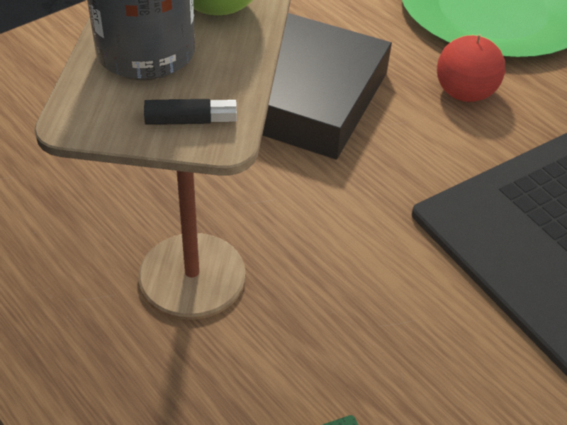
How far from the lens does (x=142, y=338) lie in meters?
0.656

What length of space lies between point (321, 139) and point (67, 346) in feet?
1.020

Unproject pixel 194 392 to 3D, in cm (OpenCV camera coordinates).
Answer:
(-6.8, 13.9, 62.5)

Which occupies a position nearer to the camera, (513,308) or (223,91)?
(223,91)

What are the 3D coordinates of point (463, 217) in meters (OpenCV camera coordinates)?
(0.164, 0.005, 0.743)

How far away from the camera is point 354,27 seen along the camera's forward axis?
0.960 metres

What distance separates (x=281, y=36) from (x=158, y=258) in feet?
0.821

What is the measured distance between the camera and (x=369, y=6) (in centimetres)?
99.0

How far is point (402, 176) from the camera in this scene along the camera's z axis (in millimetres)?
793

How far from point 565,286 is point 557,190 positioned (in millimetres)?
115

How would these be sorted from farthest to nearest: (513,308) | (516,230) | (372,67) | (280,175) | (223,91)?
(372,67) → (280,175) → (516,230) → (513,308) → (223,91)

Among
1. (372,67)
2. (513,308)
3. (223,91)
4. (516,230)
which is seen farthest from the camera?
(372,67)

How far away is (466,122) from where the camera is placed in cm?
85.1

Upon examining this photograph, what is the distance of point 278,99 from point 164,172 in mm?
133

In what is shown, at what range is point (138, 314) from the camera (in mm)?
672

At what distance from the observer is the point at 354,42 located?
86.7cm

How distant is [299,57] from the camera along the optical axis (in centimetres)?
84.6

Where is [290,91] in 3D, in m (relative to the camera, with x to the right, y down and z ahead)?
(0.007, -0.121, 0.808)

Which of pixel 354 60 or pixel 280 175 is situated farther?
pixel 354 60

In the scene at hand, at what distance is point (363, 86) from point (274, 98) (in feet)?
0.300

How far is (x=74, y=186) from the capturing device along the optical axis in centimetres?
76.7

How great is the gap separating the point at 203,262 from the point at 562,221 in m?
0.328
